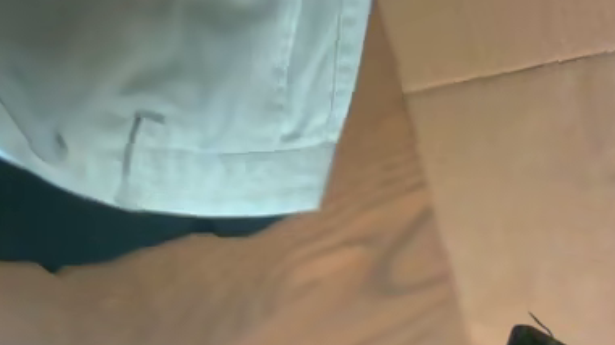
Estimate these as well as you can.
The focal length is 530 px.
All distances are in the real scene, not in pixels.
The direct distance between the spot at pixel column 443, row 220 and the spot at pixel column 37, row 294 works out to 332 millimetres.
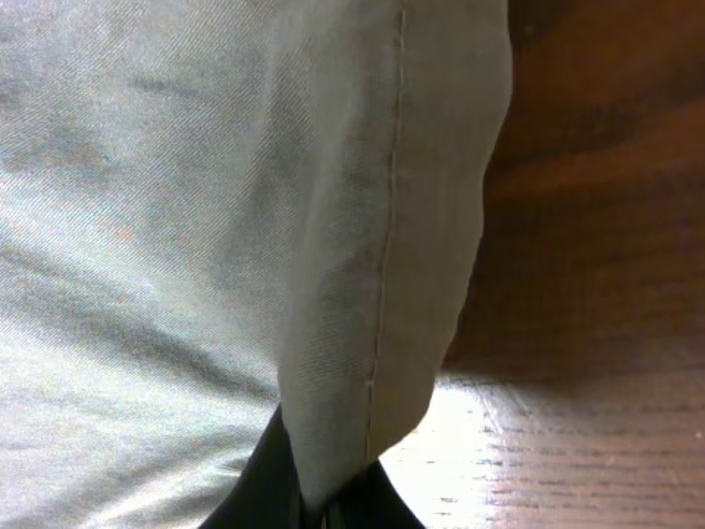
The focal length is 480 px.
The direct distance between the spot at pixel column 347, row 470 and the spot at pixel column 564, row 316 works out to 49 millimetres.
